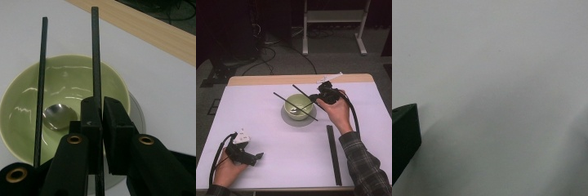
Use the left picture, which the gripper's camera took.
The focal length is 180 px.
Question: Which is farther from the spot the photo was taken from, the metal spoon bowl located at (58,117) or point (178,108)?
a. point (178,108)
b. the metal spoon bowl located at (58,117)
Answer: a

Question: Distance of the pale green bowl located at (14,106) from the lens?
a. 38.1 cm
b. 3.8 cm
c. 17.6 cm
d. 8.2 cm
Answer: c

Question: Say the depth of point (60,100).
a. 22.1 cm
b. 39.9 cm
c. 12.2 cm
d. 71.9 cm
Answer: a

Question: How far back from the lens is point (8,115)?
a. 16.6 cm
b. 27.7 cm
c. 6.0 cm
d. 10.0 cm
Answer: a

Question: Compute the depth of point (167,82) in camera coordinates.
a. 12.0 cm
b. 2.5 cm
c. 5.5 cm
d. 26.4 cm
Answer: d

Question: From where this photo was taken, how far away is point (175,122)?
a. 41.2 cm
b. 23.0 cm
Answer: b

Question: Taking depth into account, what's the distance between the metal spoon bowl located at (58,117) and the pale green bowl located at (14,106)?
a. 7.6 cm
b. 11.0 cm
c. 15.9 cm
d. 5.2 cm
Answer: d

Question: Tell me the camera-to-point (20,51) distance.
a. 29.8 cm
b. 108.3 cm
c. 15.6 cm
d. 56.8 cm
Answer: a

